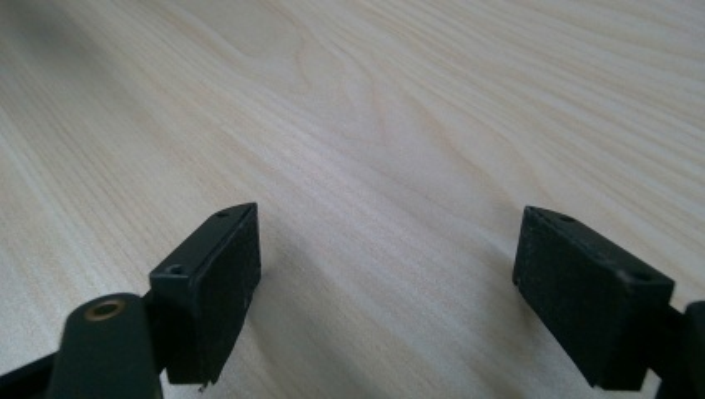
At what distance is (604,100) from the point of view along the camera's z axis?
0.139m

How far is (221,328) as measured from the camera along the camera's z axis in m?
0.068

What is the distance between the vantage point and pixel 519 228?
0.370 ft

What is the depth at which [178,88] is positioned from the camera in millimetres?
142

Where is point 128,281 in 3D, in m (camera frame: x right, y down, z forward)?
(-0.065, 0.024, 0.104)

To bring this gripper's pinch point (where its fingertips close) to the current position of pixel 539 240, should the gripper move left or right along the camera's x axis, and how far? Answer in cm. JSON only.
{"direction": "right", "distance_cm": 3.3}

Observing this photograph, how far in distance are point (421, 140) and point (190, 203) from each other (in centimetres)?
8.2

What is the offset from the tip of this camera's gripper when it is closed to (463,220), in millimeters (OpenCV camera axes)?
(26, 0, 2)

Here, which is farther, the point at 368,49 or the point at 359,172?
the point at 368,49

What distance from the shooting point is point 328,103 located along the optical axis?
0.138 m

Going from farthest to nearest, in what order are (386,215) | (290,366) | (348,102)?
(348,102)
(386,215)
(290,366)

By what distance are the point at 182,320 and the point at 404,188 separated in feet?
0.259

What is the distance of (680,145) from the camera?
0.129 m

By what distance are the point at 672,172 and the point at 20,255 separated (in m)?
0.212

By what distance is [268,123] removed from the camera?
133mm

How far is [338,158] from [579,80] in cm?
10.4

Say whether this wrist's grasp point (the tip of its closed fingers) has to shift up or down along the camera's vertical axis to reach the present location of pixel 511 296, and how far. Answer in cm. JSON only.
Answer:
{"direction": "down", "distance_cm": 2.1}

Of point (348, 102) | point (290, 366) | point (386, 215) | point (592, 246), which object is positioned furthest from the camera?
point (348, 102)

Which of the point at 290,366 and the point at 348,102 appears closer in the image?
the point at 290,366

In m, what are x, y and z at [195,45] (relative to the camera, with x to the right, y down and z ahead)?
(-0.068, -0.066, 0.155)

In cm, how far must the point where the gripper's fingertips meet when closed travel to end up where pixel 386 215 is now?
0.4

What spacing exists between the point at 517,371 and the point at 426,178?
62mm

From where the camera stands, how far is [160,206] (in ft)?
0.382

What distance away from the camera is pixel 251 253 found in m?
0.084

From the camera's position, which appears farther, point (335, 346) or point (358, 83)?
point (358, 83)

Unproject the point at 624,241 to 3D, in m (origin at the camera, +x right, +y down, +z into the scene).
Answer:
(0.084, 0.013, 0.110)

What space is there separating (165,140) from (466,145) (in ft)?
0.354
